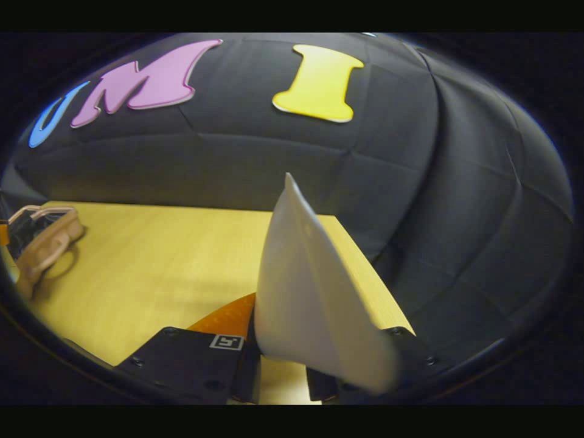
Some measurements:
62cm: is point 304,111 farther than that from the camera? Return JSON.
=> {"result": false}
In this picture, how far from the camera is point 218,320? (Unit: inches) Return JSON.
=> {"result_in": 3.4}
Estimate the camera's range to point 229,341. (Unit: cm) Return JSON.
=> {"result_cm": 5.8}
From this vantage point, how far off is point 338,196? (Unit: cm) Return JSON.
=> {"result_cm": 42.6}
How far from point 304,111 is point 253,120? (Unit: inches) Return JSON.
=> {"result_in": 3.8}
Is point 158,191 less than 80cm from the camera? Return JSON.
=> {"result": true}
